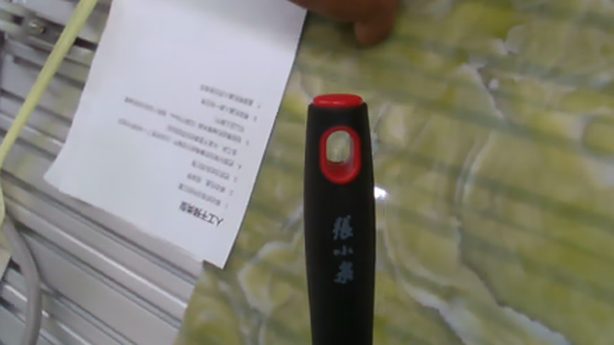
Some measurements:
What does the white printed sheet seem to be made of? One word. Paper
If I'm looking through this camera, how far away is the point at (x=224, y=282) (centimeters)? From the lens, the point at (x=224, y=282) is about 52.2 centimeters away.
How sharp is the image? Slightly blurry and soft
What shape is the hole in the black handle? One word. Oval
